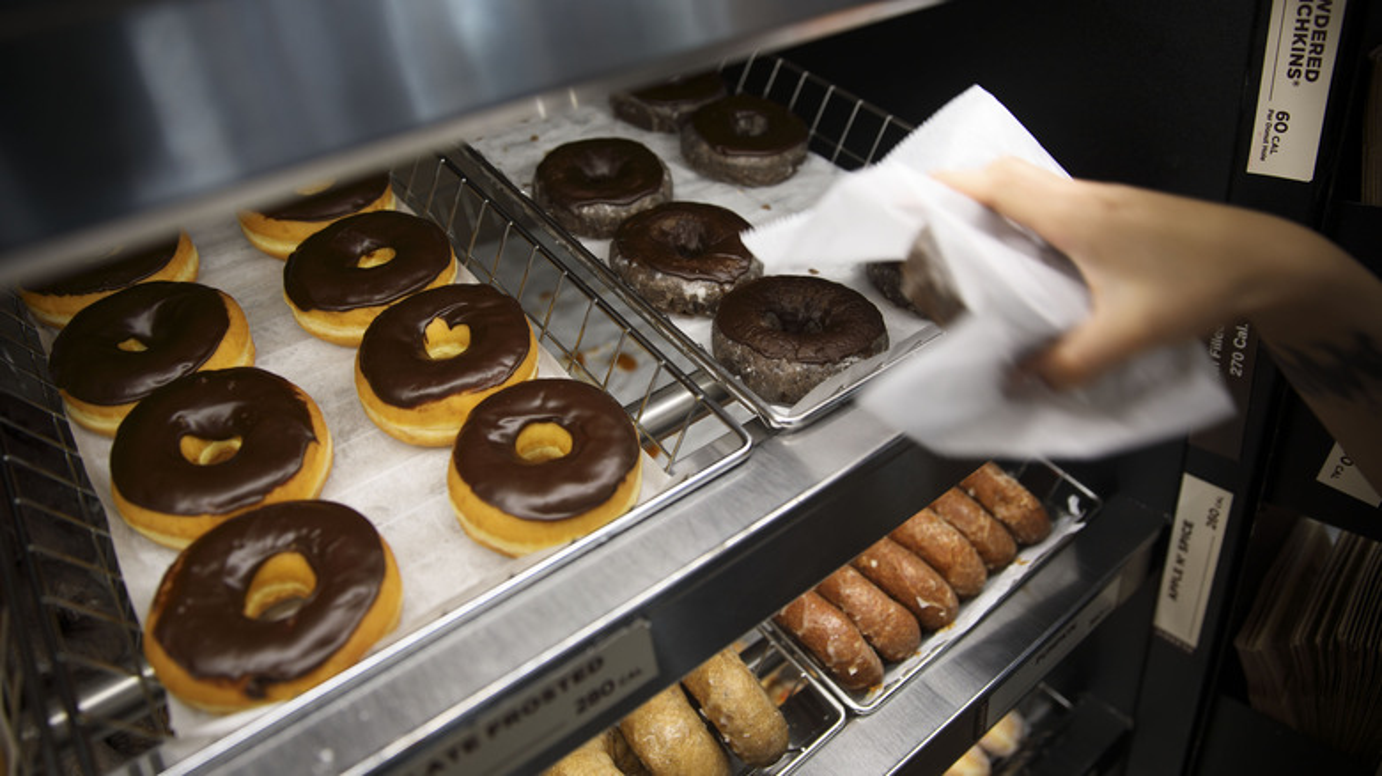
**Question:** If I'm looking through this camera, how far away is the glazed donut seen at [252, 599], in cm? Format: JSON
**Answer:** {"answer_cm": 45.7}

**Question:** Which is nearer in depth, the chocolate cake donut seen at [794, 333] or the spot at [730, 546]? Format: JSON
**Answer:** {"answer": "spot at [730, 546]"}

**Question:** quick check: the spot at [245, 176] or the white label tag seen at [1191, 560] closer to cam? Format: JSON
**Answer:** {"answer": "spot at [245, 176]"}

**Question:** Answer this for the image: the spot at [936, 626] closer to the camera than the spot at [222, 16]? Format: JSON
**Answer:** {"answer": false}

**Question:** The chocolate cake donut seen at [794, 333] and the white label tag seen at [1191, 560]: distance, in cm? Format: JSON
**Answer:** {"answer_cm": 26.1}

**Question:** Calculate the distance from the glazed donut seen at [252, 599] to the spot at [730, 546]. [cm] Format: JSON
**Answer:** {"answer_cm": 17.8}

